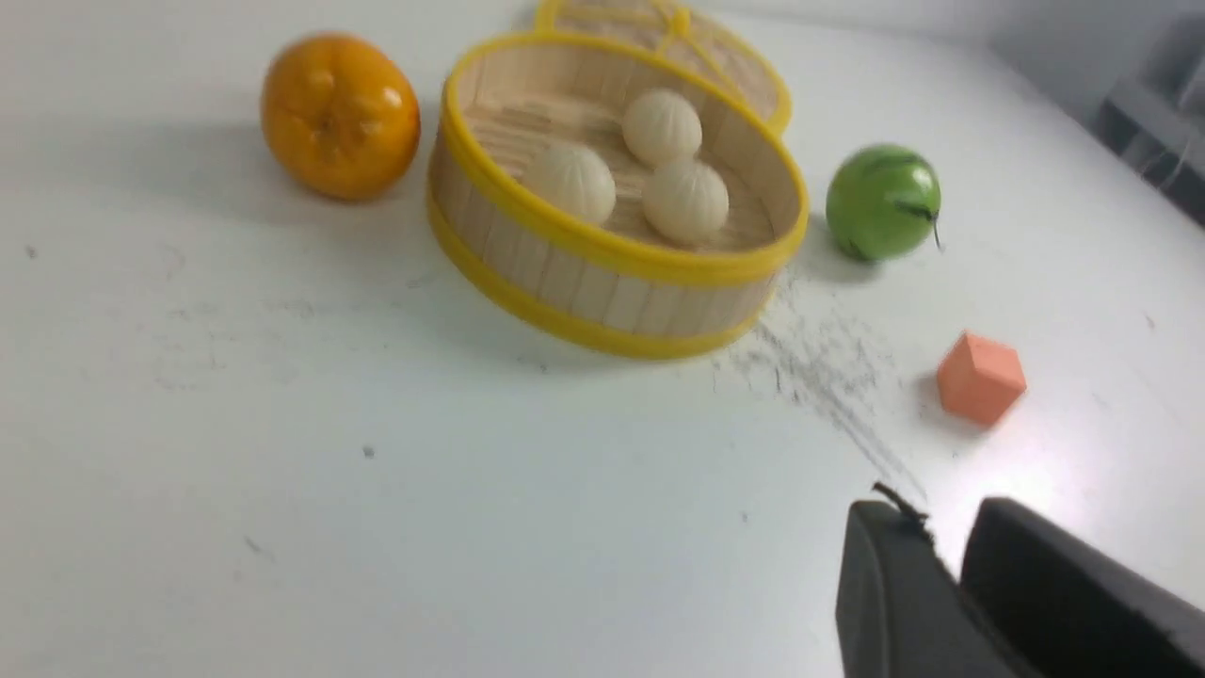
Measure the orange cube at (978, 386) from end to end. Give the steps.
Physical size ≈ 5.1 cm
Opposite edges: (967, 418), (996, 341)
Size in pixels = √((996 - 967)² + (418 - 341)²) = 82 px
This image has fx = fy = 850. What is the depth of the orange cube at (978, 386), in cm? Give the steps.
Depth = focal length × physical size / size in pixels = 850 × 5.1 / 82 = 52.9 cm
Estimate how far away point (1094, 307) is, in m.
0.678
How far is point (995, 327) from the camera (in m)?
0.611
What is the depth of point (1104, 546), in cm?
48.3
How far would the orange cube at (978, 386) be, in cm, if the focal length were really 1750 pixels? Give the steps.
Depth = focal length × physical size / size in pixels = 1750 × 5.1 / 82 = 108.8 cm
